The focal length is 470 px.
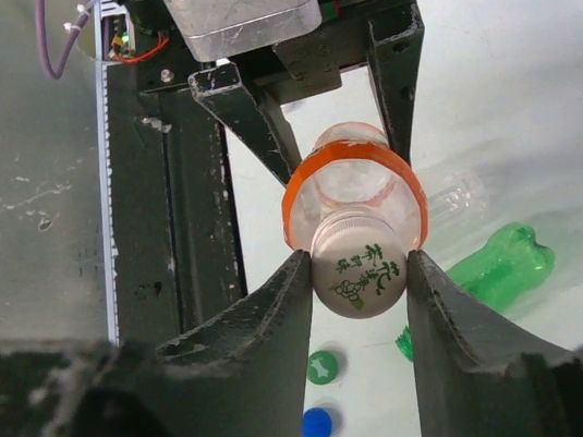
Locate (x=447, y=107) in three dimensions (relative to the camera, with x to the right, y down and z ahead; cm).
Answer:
(17.0, -12.2, 49.1)

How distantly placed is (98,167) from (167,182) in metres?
0.077

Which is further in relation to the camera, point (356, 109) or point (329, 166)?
point (356, 109)

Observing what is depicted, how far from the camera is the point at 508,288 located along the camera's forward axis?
386 millimetres

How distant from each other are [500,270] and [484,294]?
1.00 inches

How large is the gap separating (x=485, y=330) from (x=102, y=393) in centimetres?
6.3

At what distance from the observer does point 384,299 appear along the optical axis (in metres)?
0.141

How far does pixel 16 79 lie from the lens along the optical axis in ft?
1.882

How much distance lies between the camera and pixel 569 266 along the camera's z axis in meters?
0.427

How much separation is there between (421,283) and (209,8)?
0.317ft

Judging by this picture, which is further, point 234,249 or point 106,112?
point 106,112

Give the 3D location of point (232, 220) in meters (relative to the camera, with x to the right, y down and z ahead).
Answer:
(-0.058, 0.002, 0.493)

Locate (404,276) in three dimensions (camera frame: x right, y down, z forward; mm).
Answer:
(34, 17, 139)

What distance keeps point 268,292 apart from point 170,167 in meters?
0.431

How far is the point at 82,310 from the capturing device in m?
0.486

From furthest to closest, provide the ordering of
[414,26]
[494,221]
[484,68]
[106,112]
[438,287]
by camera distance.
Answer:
1. [106,112]
2. [484,68]
3. [494,221]
4. [414,26]
5. [438,287]

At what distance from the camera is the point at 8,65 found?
58.1cm

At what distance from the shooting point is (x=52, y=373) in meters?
0.037

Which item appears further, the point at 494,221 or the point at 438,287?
the point at 494,221

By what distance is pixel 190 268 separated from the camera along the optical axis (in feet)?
1.581

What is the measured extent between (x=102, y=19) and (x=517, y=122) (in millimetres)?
496

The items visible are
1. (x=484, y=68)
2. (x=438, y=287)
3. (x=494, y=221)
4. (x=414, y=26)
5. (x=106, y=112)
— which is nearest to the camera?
(x=438, y=287)

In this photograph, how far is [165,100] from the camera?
1.769 ft
